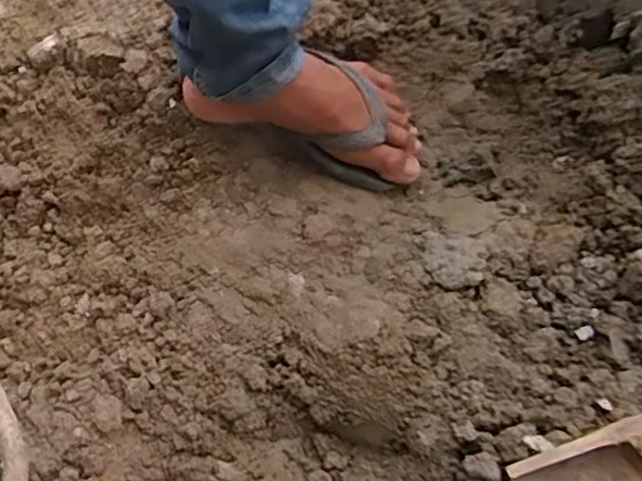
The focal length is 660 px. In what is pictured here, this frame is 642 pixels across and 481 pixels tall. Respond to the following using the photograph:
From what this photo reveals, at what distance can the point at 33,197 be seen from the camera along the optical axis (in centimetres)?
66.2

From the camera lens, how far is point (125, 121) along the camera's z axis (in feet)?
2.182

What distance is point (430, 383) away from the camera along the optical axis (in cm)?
58.2

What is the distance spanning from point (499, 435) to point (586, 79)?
319mm

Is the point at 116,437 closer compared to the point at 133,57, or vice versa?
the point at 116,437

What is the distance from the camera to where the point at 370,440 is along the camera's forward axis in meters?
0.599

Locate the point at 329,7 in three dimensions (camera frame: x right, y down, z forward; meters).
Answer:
(0.004, -0.233, 0.684)

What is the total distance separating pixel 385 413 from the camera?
58.6 cm

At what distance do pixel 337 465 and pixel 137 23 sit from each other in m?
0.480

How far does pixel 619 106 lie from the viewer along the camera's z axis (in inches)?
23.85

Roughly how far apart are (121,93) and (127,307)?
0.223 metres

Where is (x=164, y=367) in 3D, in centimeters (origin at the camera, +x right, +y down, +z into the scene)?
(-14.8, 12.0, 60.5)

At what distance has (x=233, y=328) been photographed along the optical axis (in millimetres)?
620

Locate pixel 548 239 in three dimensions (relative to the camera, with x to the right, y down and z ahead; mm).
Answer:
(185, 0, 603)

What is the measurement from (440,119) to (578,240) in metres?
0.168

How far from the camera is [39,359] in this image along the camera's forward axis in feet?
2.054

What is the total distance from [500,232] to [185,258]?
0.941 ft

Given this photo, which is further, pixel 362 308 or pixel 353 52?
pixel 353 52

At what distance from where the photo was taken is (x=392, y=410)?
0.583 meters

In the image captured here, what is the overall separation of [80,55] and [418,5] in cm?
34.0
